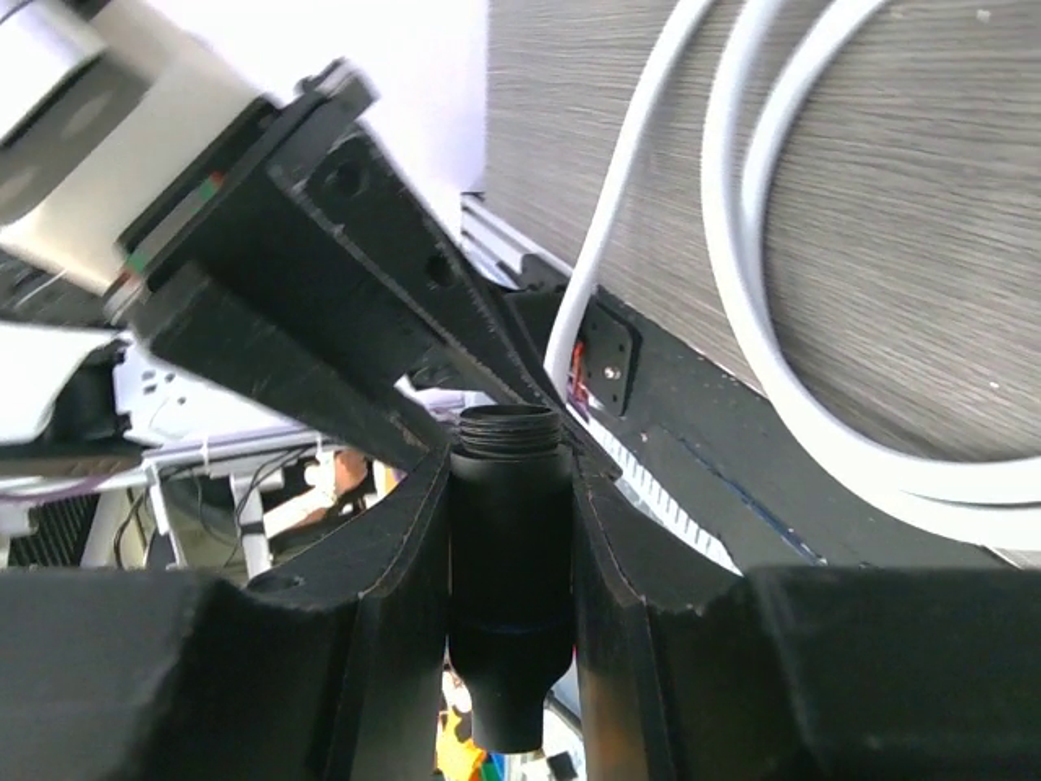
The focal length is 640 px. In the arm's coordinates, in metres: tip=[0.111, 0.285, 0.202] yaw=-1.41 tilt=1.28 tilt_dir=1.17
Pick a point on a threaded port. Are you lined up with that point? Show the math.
Threaded port: pixel (496, 430)
Spot straight below the gripper: (1040, 387)
Offset right in the picture ≈ 0.016 m (measured in the arm's xy plane; from this camera angle, the point appears left of the landing spot)
Offset up in the picture ≈ 0.017 m (measured in the arm's xy plane; from this camera angle, the point appears below the landing spot)
Picture right, in the arm's axes = (cos(yaw), sin(yaw)) = (cos(-1.41), sin(-1.41)) = (0.160, -0.987)
Picture up, in the arm's axes = (-sin(yaw), cos(yaw)) = (0.987, 0.160)
Move = offset right · picture right + offset up · picture up = 0.016 · (0.160, -0.987) + 0.017 · (0.987, 0.160) = (0.019, -0.013) m
Goal = tip + move = (0.111, 0.285) + (0.019, -0.013) = (0.130, 0.272) m
Length of the move = √(0.019² + (-0.013)²) = 0.023 m
Lined up (within 0.02 m)? 0.023 ≥ 0.02, so no
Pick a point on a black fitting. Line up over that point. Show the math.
Black fitting: pixel (511, 497)
Spot straight below the gripper: (1040, 387)
Offset right in the picture ≈ 0.024 m (measured in the arm's xy plane; from this camera angle, the point appears left of the landing spot)
Offset up in the picture ≈ 0.006 m (measured in the arm's xy plane; from this camera angle, the point appears below the landing spot)
Picture right, in the arm's axes = (cos(yaw), sin(yaw)) = (cos(-1.41), sin(-1.41)) = (0.160, -0.987)
Picture up, in the arm's axes = (-sin(yaw), cos(yaw)) = (0.987, 0.160)
Move = offset right · picture right + offset up · picture up = 0.024 · (0.160, -0.987) + 0.006 · (0.987, 0.160) = (0.010, -0.023) m
Goal = tip + move = (0.111, 0.285) + (0.010, -0.023) = (0.121, 0.262) m
Length of the move = √(0.010² + (-0.023)²) = 0.025 m
Lined up before moving (within 0.02 m)? 0.025 ≥ 0.02, so no
